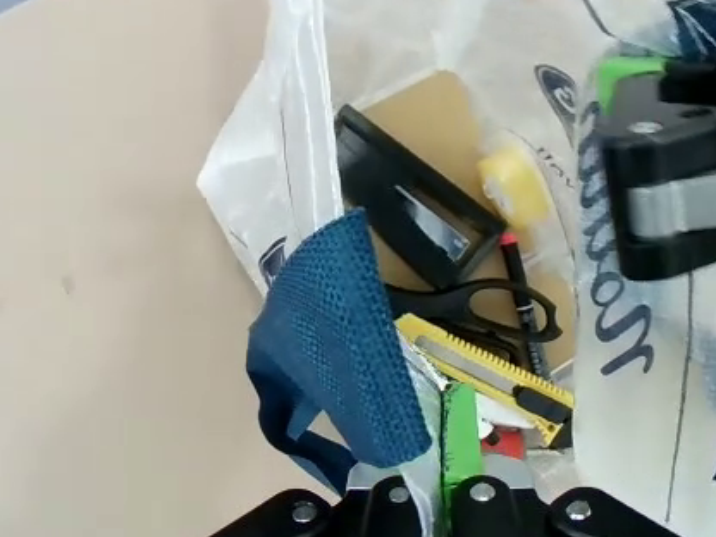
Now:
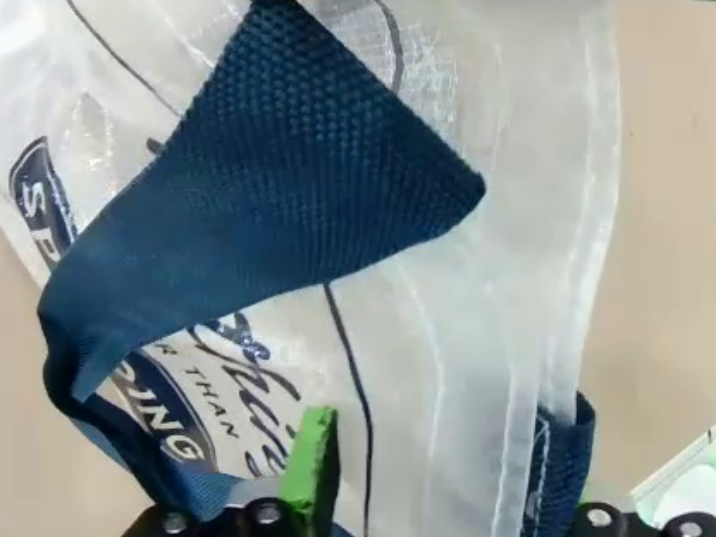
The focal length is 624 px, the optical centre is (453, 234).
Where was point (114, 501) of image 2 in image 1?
hidden
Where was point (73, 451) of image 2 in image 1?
[288, 472]
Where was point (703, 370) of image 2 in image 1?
out of view
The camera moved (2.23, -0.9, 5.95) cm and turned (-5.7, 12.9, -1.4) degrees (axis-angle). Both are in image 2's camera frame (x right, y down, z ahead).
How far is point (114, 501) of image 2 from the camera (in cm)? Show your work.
Same point in image 1: hidden, so can't triangulate
Estimated depth ≈ 29.6 cm
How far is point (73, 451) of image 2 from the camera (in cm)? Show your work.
Same point in image 1: (288, 472)
Lens distortion: too large to triangulate
Estimated depth ≈ 28.5 cm
